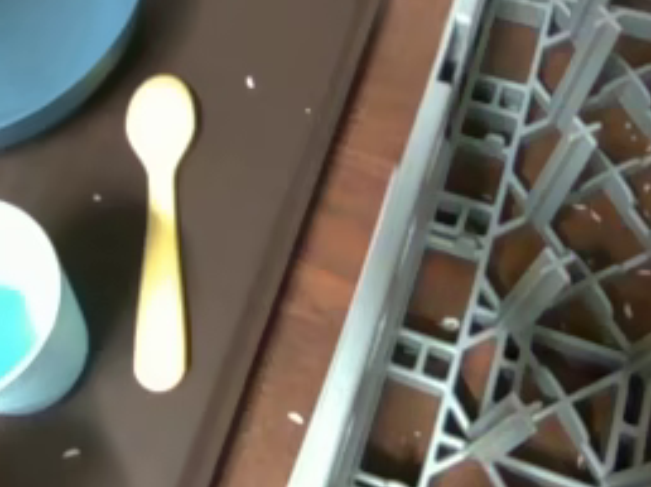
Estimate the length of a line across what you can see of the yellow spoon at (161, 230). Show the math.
Real size ≈ 15.7 cm
Opposite edges: (161, 76), (161, 389)
Size in the image = 389 - 76 = 313 px
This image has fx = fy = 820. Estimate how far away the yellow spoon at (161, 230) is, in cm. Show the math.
Distance = focal length × real size / size in the image = 820 × 15.7 / 313 = 41.1 cm
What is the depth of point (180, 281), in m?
0.374
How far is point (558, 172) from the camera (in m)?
0.324
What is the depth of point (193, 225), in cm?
38.9
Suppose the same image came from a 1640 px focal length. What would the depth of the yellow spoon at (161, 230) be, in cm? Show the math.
Distance = focal length × real size / size in the image = 1640 × 15.7 / 313 = 82.3 cm
